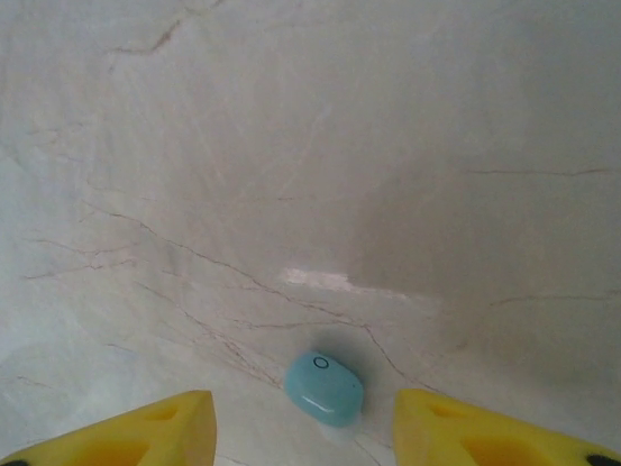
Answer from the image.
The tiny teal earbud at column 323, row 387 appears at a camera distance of 11.3 centimeters.
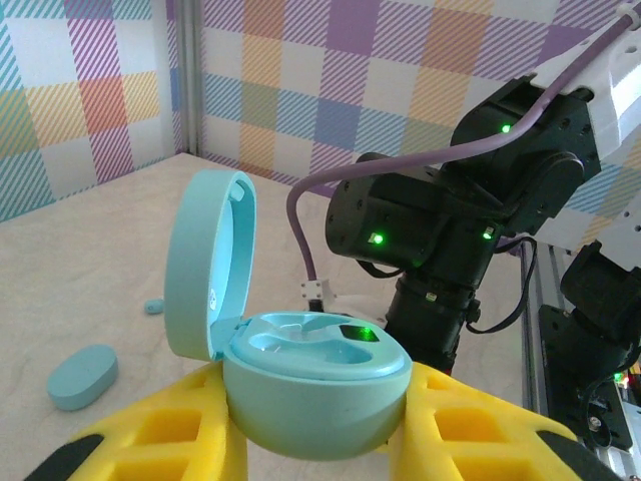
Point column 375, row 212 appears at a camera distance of 24.2 centimeters.
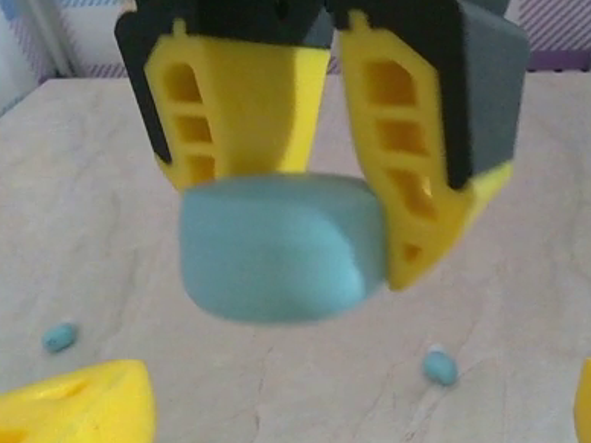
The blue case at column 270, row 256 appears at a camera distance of 10.9 centimeters.
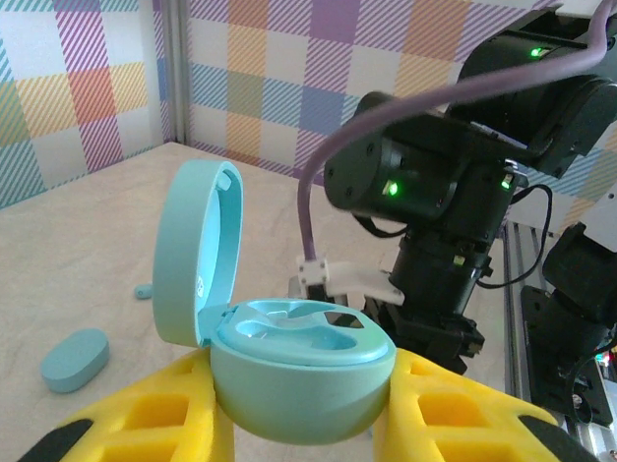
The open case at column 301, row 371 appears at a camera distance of 6.8 centimeters.
